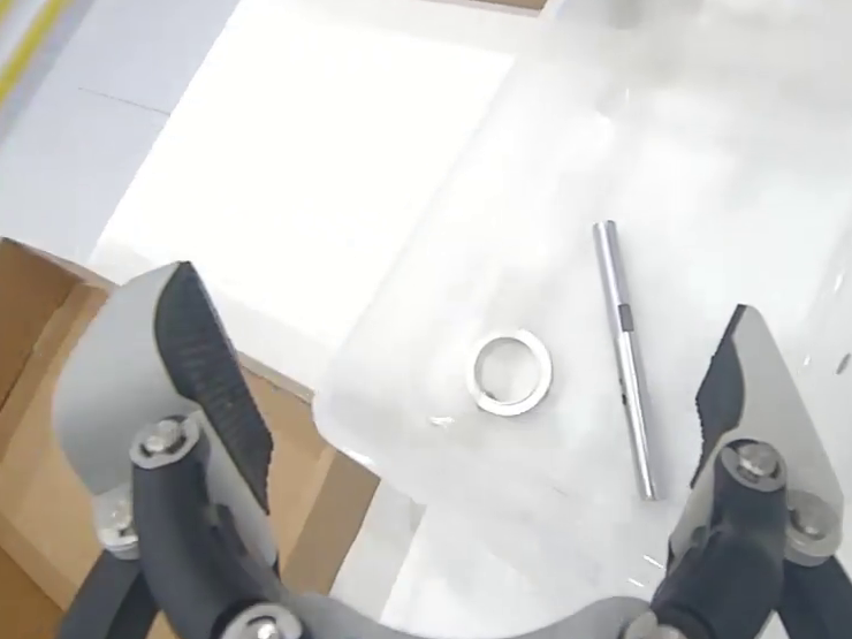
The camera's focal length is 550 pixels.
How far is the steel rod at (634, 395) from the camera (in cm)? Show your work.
Actual size ≈ 14.9 cm
Edges: (603, 221), (653, 500)
Size in pixels = √((653 - 603)² + (500 - 221)²) = 283 px
Distance = focal length · actual size / size in pixels = 550 · 14.9 / 283 = 29.0 cm
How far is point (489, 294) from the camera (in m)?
0.328
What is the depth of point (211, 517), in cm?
7.9
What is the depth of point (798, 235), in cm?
28.4
